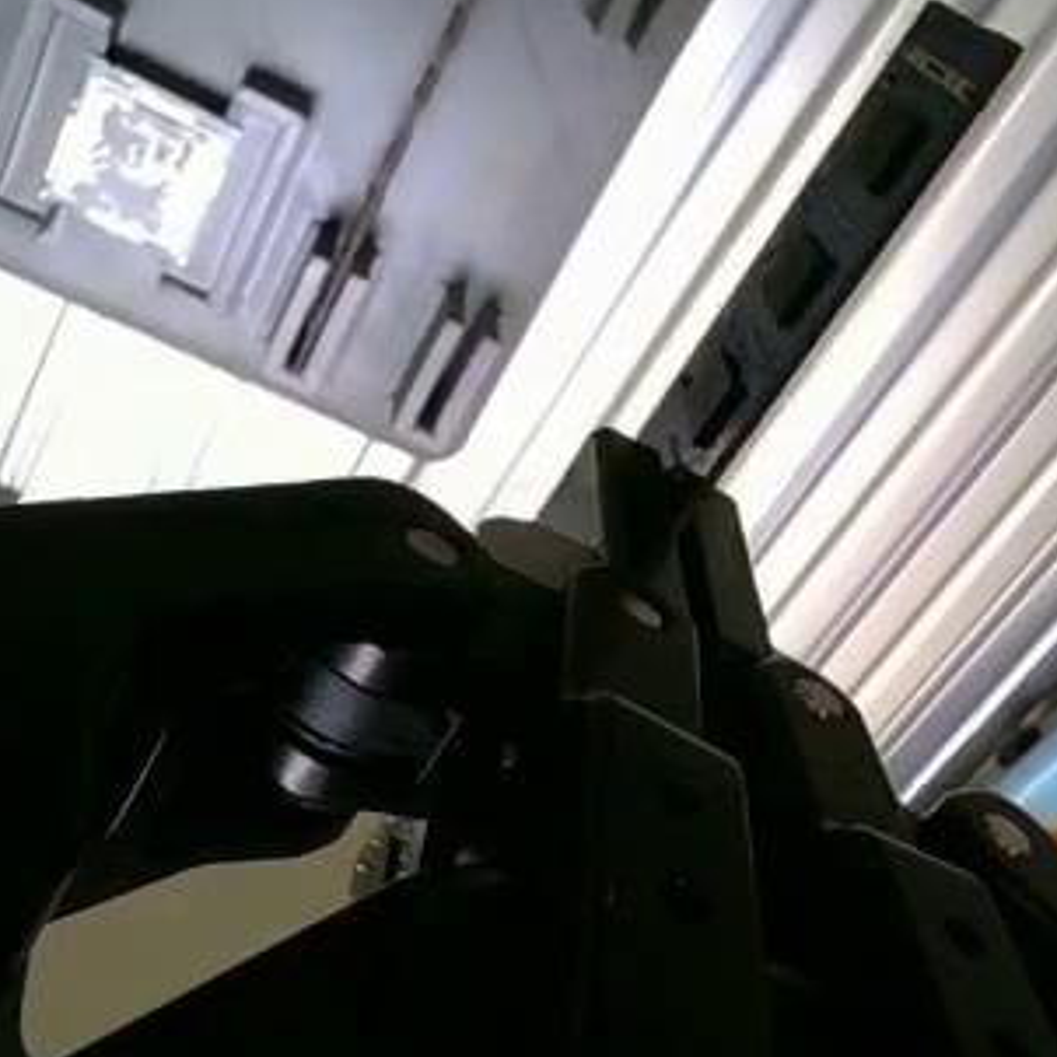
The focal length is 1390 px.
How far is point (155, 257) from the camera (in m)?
0.342
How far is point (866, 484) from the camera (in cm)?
40.1
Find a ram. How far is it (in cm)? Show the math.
Pixel: (845, 218)
Opposite edges: (677, 454), (976, 26)
Apparent size = sqrt((976 - 677)^2 + (454 - 26)^2) = 522 px
Real size ≈ 5.3 cm
Depth = focal length * real size / apparent size = 1390 * 5.3 / 522 = 14.1 cm
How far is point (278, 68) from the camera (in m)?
0.325
